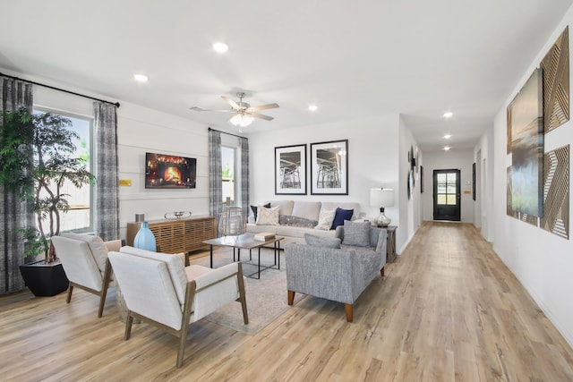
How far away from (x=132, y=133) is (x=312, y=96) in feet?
10.4

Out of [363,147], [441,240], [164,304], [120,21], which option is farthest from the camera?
[441,240]

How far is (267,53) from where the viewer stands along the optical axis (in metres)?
2.94

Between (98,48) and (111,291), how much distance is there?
2.86 meters

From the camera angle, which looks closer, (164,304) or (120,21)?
(164,304)

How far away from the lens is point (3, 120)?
321 centimetres

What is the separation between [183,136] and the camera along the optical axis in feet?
18.4

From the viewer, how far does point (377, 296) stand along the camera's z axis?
10.9 ft

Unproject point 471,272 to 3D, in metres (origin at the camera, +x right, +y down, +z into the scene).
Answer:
(2.89, 1.27, 4.23)

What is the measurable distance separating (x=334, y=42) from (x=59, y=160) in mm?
3608

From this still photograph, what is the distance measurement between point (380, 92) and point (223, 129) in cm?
379

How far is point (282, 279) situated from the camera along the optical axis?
3947 millimetres

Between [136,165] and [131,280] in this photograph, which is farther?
[136,165]

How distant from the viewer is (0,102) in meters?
3.24

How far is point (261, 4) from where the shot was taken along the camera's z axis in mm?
2166

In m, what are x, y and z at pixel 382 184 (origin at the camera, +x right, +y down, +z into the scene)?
(1.96, -0.13, 5.51)

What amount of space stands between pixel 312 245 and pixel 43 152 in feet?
11.6

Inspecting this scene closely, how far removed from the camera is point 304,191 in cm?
642

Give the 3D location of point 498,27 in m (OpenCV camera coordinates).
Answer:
(1.93, -1.50, 2.48)

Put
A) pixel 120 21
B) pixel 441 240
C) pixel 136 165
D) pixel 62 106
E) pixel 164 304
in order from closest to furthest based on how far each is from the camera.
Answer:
pixel 164 304 → pixel 120 21 → pixel 62 106 → pixel 136 165 → pixel 441 240

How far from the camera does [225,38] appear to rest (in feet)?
8.67

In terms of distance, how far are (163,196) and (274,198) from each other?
266cm

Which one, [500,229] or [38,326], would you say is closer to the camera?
[38,326]
